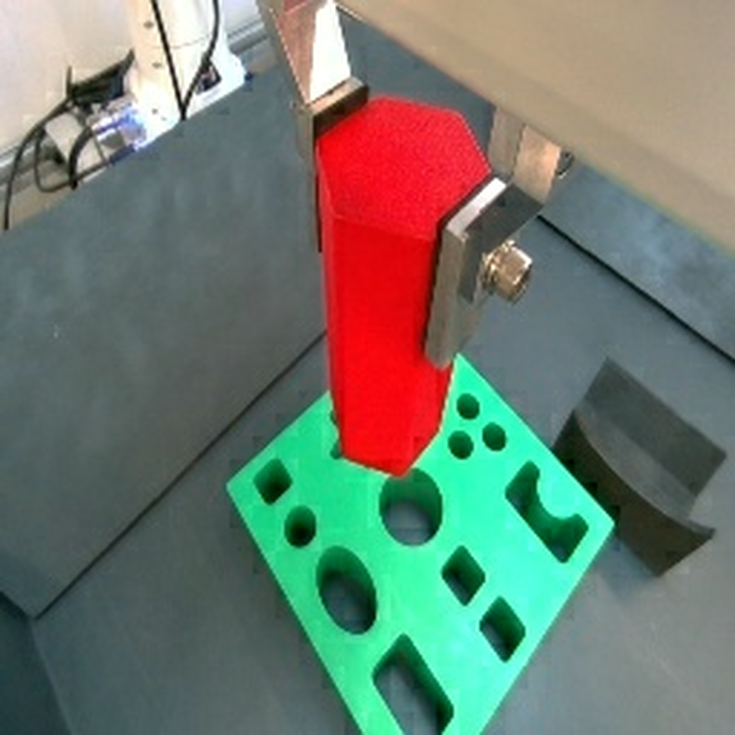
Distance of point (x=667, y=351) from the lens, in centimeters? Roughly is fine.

51 cm

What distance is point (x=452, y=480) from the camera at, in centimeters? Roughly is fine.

38 cm

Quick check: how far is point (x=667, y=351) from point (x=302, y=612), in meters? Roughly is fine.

0.46 m

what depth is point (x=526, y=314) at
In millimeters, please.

532 mm

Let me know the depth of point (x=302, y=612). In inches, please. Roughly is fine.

13 in

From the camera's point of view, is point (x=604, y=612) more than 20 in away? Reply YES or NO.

NO

